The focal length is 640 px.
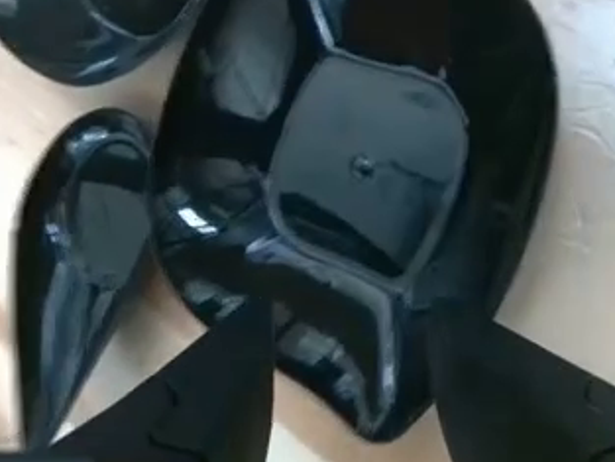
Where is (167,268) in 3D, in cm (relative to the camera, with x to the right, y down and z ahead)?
(-3.2, 0.8, 14.4)

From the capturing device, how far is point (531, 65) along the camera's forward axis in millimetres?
122

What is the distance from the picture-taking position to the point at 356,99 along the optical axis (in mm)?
133

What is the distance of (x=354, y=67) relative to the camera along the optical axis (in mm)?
134

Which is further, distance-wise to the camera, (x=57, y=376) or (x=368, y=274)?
(x=57, y=376)

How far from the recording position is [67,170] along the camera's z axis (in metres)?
0.172

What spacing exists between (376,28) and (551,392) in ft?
0.283

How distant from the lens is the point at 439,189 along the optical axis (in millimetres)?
127

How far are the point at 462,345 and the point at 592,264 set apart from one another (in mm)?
53

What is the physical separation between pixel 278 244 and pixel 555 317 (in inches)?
2.30

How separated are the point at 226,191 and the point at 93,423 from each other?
8.2 cm

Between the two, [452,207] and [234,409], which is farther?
[452,207]

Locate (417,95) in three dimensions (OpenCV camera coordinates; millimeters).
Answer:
(22, -28, 129)

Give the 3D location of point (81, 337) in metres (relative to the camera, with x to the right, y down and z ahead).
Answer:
(-0.062, 0.029, 0.173)

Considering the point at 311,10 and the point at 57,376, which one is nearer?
the point at 311,10

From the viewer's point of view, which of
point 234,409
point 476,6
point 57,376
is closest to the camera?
point 234,409

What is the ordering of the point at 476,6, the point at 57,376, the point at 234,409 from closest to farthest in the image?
the point at 234,409 → the point at 476,6 → the point at 57,376

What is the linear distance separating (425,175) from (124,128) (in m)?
0.086

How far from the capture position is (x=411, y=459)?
142mm

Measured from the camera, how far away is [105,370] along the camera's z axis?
0.184m

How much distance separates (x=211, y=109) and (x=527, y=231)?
0.236 ft

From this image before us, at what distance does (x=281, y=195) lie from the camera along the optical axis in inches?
5.41

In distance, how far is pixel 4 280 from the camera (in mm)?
205
